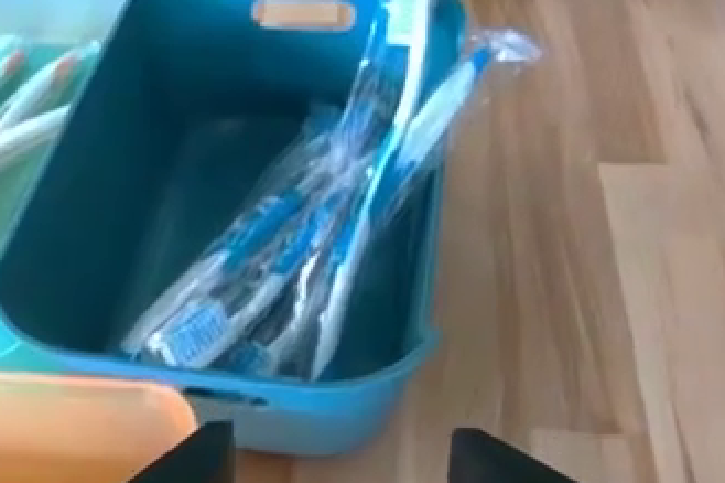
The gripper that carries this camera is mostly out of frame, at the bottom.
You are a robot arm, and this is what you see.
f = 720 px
Along the tool axis, the small dark blue bin at (210, 82) sits beyond the tool tip by 10.9 inches.
In the plane perpendicular to the gripper's axis, the tool must move to align with the small dark blue bin at (210, 82) by 1.8 inches to the left and 2.3 inches up.
The remaining forward travel before the fingers are even with the orange bin at (14, 437) is 5.0 inches.
From the hand's current position, the orange bin at (14, 437) is to the left.
